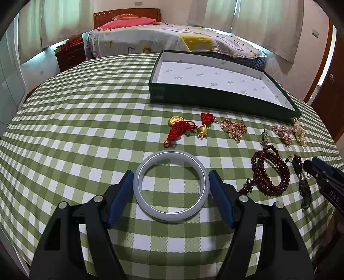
- the shallow green box at [219, 101] z-depth: 7.7 inches
- the surface at [199, 248] observed depth: 3.3 inches
- measured depth of the surface at [113, 152]: 5.6 inches
- depth order the surface at [68, 107] vs the surface at [148, 45] - farther: the surface at [148, 45]
